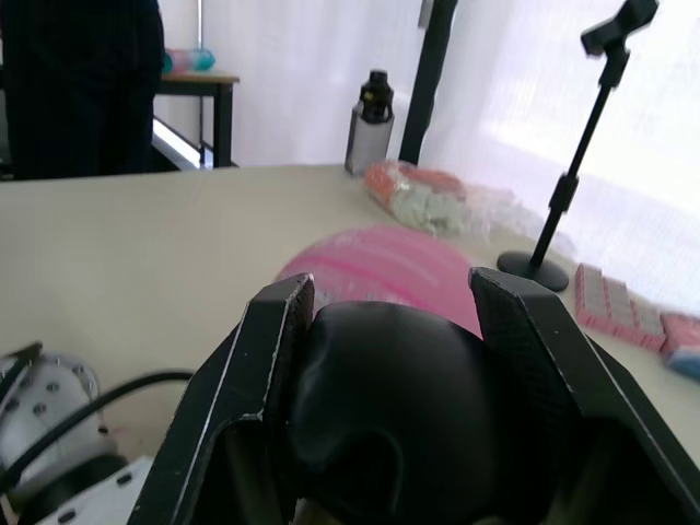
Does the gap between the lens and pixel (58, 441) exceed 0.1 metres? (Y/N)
Y
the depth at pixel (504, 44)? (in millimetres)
~851 millimetres
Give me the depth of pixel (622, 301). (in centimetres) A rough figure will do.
~57 centimetres
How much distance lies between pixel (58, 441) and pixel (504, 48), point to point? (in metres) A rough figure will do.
~0.94 metres
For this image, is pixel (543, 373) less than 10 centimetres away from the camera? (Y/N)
Y
